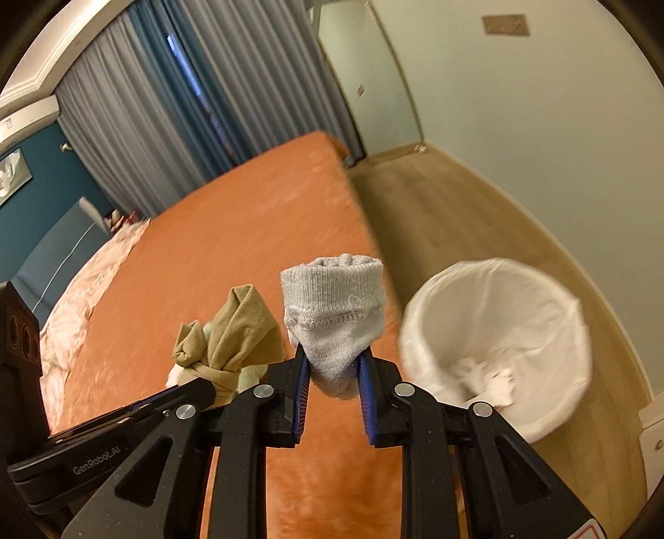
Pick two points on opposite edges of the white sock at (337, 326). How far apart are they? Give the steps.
Physical size ≈ 4.2 cm
Edges: (287, 332), (385, 322)
Size in the image = sqrt((385 - 287)^2 + (332 - 322)^2) = 99 px
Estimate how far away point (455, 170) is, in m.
1.433
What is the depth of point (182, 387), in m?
0.117
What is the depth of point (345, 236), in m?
0.547
